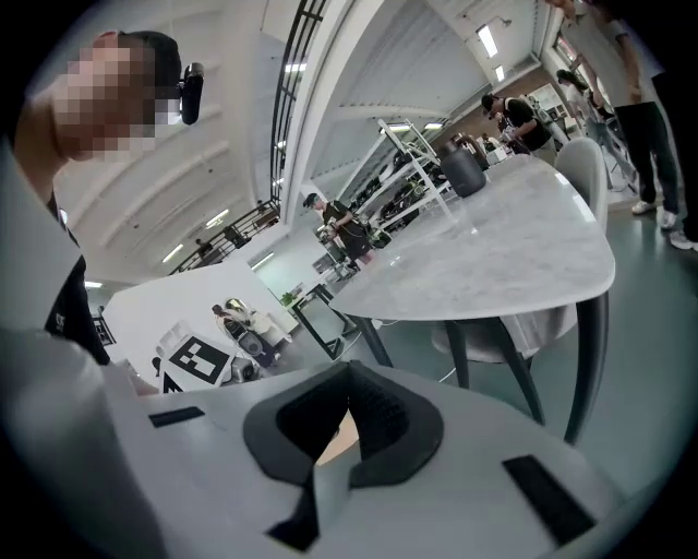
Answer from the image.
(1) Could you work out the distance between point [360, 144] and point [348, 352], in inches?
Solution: around 173.0 in
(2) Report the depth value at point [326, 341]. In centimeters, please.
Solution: around 217.1 cm
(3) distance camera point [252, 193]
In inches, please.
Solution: around 226.8 in
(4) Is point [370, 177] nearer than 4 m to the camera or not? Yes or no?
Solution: yes
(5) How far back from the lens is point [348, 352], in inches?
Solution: around 64.4 in
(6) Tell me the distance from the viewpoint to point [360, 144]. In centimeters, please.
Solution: around 332.7 cm
